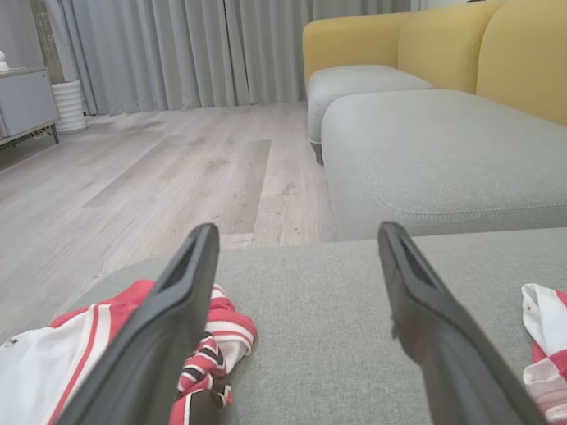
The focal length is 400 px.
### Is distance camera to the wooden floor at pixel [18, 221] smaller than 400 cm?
yes

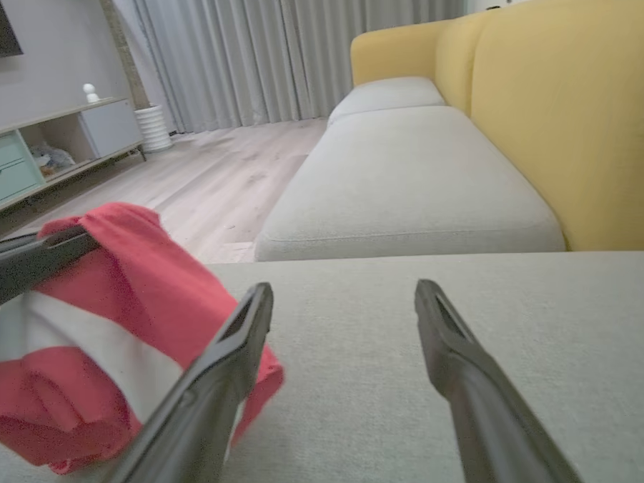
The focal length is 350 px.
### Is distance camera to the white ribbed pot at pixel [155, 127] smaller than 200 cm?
no

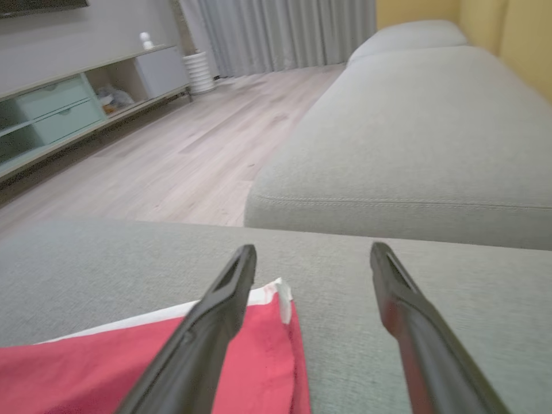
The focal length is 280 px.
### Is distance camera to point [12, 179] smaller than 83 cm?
no

